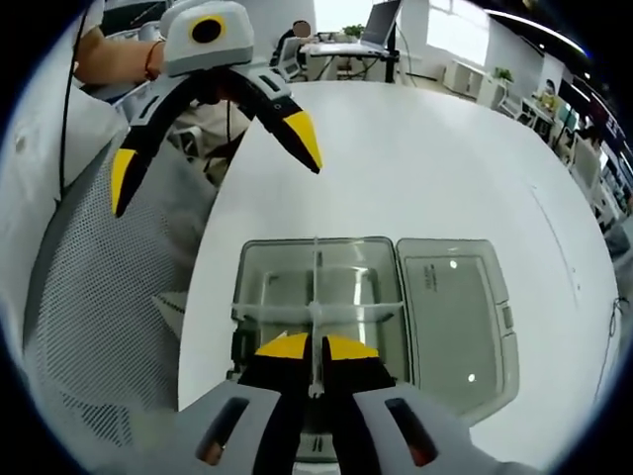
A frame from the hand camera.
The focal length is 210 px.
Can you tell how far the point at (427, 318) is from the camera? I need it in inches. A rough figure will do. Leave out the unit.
5
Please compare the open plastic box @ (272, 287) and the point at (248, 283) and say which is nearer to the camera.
point at (248, 283)
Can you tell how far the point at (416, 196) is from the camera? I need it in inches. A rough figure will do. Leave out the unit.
9
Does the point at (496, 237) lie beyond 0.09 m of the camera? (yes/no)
Yes
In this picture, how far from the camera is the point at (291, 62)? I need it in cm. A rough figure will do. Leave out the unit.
173
